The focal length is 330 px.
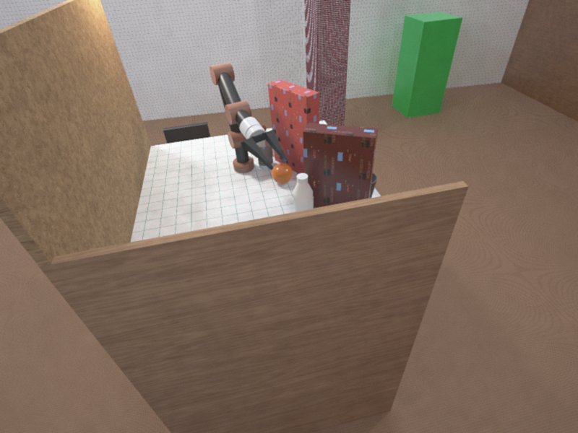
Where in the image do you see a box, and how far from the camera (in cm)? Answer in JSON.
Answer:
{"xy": [292, 119], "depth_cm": 111.5}

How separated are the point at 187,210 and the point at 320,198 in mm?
443

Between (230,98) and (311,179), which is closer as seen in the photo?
(311,179)

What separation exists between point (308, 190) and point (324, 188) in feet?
0.246

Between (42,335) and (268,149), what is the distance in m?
1.671

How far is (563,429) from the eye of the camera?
1.356 m

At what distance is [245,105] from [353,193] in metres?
0.433

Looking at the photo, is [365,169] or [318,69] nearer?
[365,169]

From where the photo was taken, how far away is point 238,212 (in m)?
1.077

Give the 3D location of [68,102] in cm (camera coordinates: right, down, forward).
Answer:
(-50.5, -26.3, 76.7)

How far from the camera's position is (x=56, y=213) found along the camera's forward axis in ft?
2.072

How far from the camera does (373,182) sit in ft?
3.285

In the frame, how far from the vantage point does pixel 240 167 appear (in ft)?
4.059

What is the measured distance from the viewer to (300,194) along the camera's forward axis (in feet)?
2.978

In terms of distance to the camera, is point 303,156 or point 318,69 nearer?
point 303,156

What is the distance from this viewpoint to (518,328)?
5.583 ft

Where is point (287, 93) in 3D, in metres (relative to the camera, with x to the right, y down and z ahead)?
(-0.006, -0.396, 1.074)

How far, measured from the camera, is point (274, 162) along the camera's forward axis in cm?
131.0
